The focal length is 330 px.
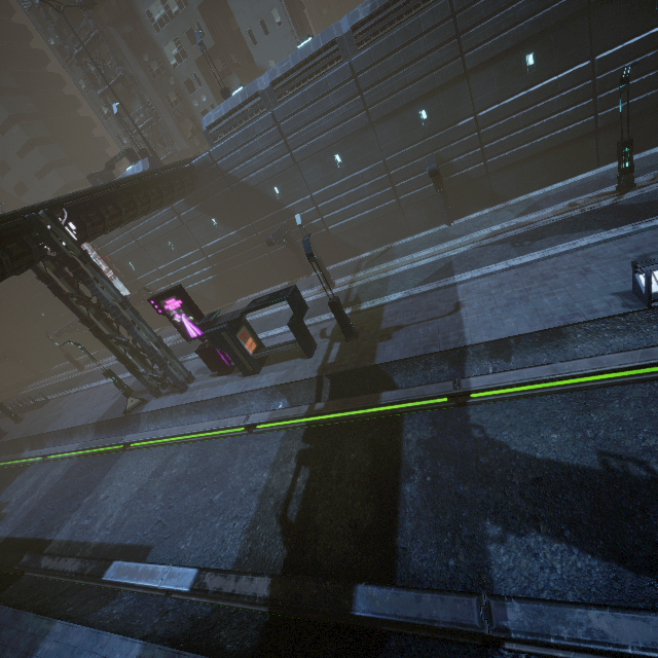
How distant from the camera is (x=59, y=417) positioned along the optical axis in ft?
92.2

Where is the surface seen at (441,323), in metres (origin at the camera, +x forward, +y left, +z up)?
(14.89, -5.10, 0.26)

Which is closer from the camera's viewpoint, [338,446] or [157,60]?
[338,446]

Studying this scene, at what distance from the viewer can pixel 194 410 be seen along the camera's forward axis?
19.5 m

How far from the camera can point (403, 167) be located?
22906mm

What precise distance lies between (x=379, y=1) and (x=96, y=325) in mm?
25100

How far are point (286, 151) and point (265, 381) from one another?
17.0 m

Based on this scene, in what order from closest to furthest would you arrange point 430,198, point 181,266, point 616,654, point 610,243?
point 616,654, point 610,243, point 430,198, point 181,266

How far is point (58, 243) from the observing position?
16.5 metres

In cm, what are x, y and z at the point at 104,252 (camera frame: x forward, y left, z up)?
(3328, 2272, 775)

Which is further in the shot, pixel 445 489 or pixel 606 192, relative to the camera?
pixel 606 192

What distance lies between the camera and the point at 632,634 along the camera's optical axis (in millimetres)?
5770

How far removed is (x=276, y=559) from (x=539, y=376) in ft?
34.1

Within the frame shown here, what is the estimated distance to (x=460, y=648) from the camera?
7.06 metres

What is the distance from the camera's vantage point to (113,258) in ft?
110

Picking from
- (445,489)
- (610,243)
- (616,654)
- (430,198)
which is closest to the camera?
(616,654)

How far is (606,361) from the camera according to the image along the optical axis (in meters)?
10.2

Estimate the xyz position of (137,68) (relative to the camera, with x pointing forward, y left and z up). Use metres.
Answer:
(35.09, 20.45, 27.80)

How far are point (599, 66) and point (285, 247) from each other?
887 inches

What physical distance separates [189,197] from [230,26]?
23.0m

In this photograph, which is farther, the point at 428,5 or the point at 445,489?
the point at 428,5

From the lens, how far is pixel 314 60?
824 inches

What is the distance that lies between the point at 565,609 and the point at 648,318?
9.27 meters
